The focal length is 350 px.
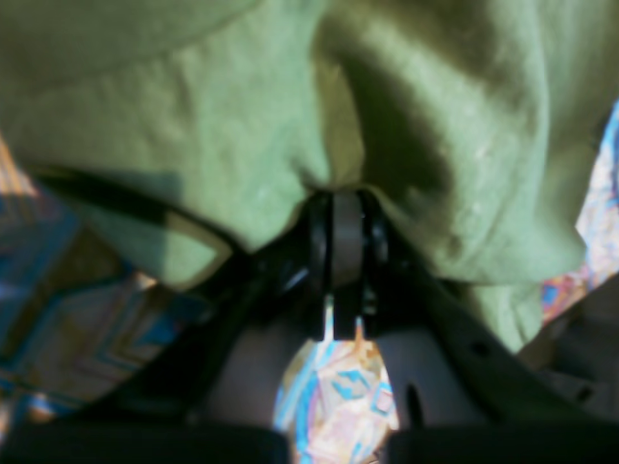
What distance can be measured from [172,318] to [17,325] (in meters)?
0.031

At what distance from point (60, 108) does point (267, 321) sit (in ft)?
0.207

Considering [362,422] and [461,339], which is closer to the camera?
[461,339]

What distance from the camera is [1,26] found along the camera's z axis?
7.2cm

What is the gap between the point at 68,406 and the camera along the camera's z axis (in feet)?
0.296

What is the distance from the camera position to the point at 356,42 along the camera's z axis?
0.100 m

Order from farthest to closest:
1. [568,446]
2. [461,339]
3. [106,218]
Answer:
[106,218] → [461,339] → [568,446]

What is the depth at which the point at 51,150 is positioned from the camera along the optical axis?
7.9 cm

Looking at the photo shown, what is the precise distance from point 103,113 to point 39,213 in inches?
1.01

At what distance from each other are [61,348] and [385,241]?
0.271 feet

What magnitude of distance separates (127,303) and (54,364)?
0.066ft

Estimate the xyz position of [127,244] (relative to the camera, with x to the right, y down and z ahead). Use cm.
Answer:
(-4.2, 0.3, 8.7)

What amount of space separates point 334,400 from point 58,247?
10.1 cm

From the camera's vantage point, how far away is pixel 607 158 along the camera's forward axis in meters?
0.221

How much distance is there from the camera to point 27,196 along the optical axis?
0.261ft

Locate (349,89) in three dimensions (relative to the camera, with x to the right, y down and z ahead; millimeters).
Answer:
(12, -44, 107)

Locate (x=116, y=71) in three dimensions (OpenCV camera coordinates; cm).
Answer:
(-4.1, -3.5, 8.0)

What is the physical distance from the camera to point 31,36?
0.243ft

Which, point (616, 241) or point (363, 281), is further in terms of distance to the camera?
point (616, 241)

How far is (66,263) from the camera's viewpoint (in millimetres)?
85

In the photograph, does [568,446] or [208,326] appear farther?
[208,326]

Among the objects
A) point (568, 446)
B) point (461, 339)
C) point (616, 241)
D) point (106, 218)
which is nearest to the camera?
point (568, 446)

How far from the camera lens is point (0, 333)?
0.268ft
